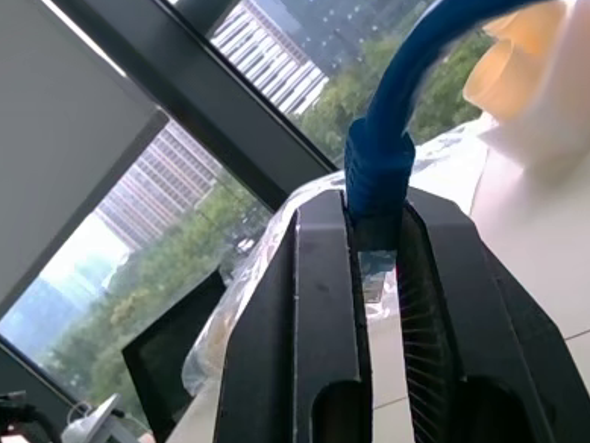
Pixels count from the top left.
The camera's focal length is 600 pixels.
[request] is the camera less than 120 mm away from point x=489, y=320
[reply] yes
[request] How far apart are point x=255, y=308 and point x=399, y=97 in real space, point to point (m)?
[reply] 0.030 m
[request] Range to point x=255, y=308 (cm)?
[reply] 7.1 cm
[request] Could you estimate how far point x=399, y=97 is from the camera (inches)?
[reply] 2.7 in
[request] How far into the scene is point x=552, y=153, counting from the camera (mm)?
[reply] 450 mm
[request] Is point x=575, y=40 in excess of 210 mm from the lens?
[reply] yes
